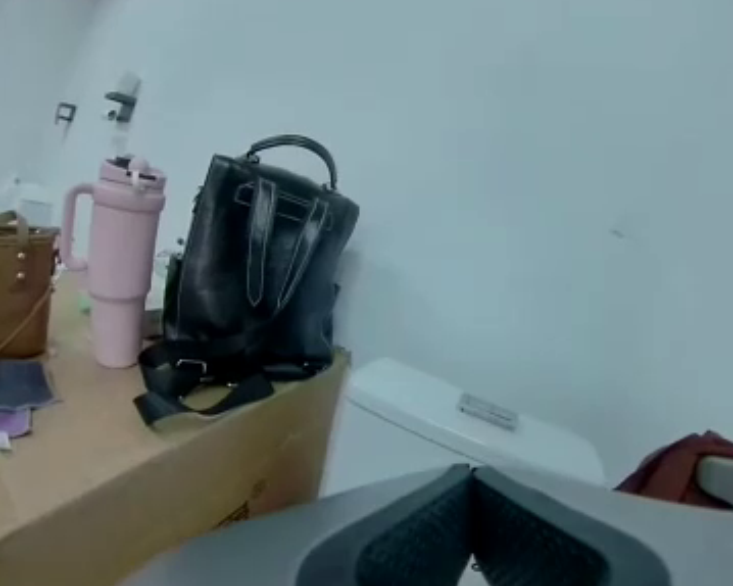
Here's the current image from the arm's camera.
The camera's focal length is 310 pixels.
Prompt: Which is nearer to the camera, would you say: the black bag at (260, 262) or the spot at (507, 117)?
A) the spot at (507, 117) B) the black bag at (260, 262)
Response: B

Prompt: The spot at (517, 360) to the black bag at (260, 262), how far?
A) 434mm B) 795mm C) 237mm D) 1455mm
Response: A

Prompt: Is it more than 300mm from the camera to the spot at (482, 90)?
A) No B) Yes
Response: B

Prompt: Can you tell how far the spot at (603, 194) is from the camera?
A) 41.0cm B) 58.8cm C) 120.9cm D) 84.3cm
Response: A

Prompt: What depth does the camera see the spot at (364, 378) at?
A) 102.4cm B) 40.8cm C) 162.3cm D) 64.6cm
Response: B

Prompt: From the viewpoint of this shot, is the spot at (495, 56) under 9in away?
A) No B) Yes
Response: A

